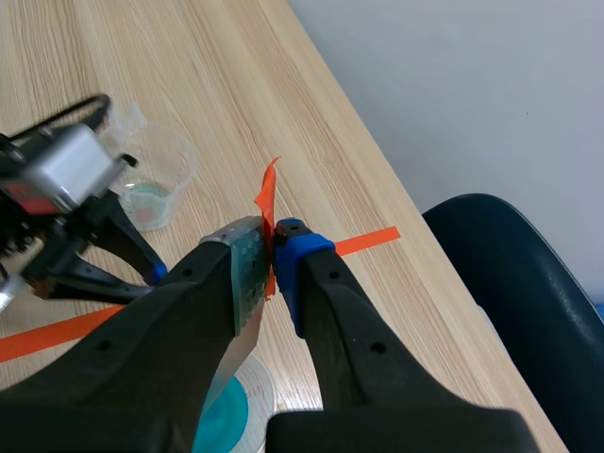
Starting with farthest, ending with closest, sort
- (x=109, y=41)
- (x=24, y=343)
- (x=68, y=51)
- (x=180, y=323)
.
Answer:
(x=109, y=41) > (x=68, y=51) > (x=24, y=343) > (x=180, y=323)

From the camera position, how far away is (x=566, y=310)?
503mm

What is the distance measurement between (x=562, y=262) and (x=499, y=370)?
0.599ft

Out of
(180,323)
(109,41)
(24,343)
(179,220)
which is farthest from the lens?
(109,41)

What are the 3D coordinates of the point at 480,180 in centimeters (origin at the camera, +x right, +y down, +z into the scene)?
(54.3, -13.8, 115.3)

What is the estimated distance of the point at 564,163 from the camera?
105.1cm

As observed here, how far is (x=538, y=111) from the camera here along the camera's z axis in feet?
3.072

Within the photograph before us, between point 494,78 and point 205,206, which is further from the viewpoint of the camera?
point 494,78

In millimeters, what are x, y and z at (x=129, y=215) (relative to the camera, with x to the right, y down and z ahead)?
(-178, -9, 367)

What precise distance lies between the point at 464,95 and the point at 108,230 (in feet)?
3.037

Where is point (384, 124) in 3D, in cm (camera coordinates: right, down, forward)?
(21.8, -28.5, 104.6)

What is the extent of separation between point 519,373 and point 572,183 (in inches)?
32.93

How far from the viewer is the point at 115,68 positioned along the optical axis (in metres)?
0.504

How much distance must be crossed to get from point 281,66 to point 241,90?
110 mm

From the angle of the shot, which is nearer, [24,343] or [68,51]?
[24,343]

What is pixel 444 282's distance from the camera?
52.4 centimetres

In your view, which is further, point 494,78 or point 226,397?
point 494,78

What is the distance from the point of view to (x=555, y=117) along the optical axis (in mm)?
941

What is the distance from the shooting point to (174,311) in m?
0.074

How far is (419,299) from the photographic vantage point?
492 mm

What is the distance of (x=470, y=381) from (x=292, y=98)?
48.7 cm

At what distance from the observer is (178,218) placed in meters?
0.425

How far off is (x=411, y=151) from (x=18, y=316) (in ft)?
3.333
